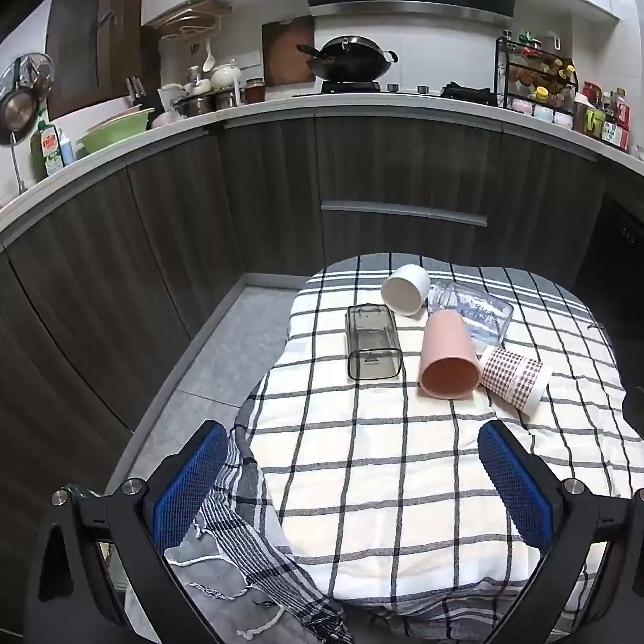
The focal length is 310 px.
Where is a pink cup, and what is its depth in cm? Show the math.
Pixel: (437, 379)
Endpoints: (421, 352), (476, 356)
Span in pixels = √((476 − 421)² + (356 − 352)²) = 55 px
Physical span ≈ 6.5 cm
Depth = focal length × physical span ÷ span in pixels = 310 × 6.5 ÷ 55 = 36.6 cm
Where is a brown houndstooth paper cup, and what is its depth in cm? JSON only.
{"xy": [517, 379], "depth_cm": 32.4}
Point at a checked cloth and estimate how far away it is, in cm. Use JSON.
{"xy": [371, 484], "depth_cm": 29.3}
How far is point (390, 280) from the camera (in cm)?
46.1
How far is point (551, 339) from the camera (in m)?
0.442
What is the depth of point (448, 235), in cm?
100.5
